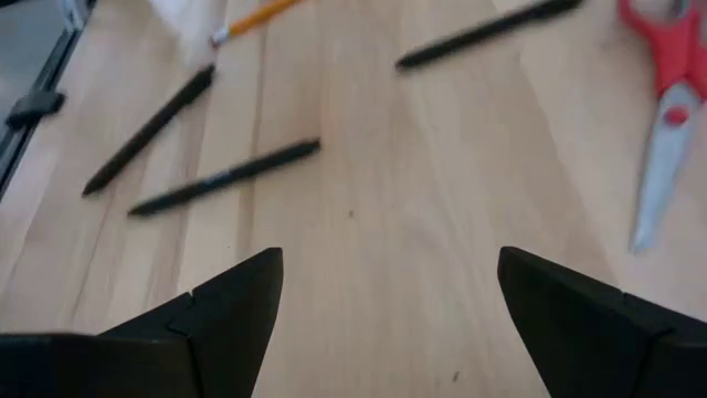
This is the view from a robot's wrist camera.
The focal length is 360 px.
Which side of the scissors would you tap to send it toward the middle of the picture, left or right? Answer in JSON.
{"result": "right"}

If the image gets a direction arrow showing which way the gripper must move to reach the scissors, does it point left or right? Answer in JSON.
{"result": "right"}

